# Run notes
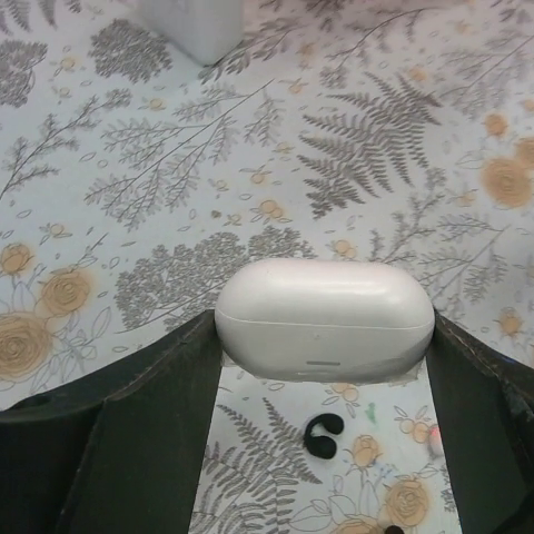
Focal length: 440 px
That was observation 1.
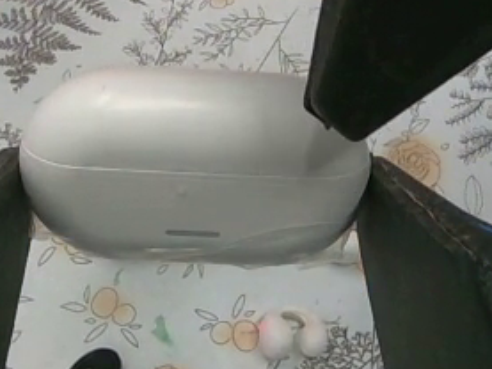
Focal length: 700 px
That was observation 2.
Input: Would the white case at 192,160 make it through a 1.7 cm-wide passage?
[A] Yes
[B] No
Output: B
